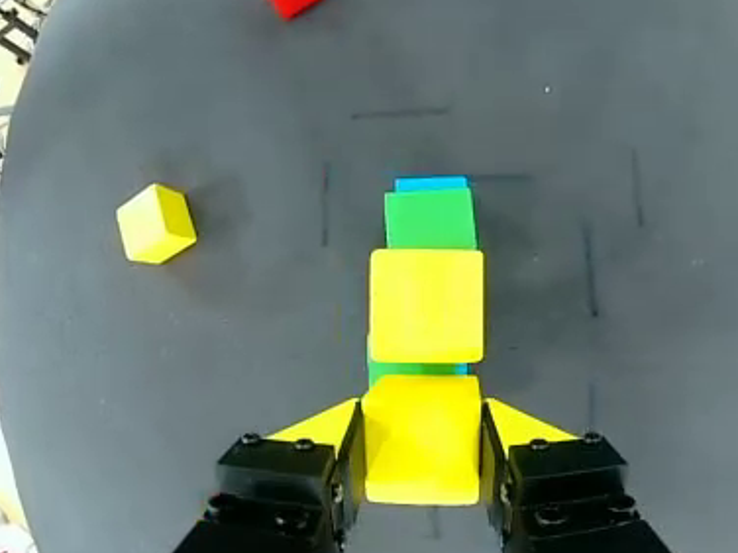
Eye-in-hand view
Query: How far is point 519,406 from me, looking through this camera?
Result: Around 185 mm.
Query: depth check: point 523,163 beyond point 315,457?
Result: Yes.
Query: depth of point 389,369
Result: About 126 mm.
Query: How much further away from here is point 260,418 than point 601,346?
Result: About 27 mm.
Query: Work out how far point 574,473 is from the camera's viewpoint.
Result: Looks like 61 mm.
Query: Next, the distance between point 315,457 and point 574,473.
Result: approx 48 mm
